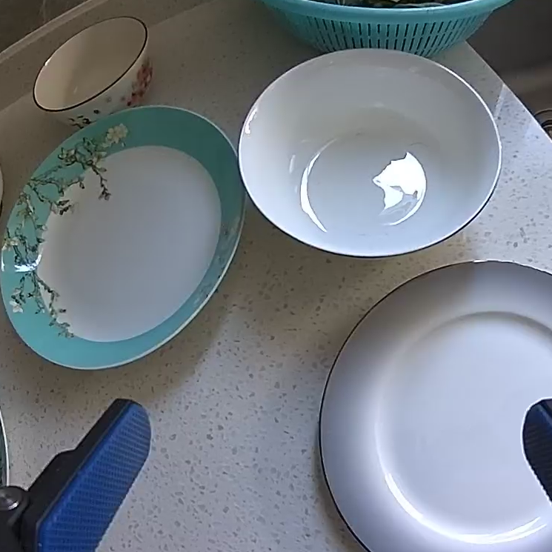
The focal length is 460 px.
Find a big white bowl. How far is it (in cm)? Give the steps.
Position in the image: (372, 152)
Endpoints: (238, 153), (501, 153)
Size in the image = 501 - 238 = 263 px
Actual size ≈ 17.0 cm
Depth = focal length * actual size / size in the image = 460 * 17.0 / 263 = 29.7 cm
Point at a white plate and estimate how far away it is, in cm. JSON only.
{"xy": [473, 419], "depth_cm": 25.4}
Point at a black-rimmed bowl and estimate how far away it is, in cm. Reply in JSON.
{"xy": [92, 67], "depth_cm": 38.8}
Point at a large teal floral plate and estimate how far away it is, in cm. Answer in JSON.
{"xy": [127, 240], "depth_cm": 31.5}
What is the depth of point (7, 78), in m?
0.359
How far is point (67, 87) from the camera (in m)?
0.384
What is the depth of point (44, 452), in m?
0.258
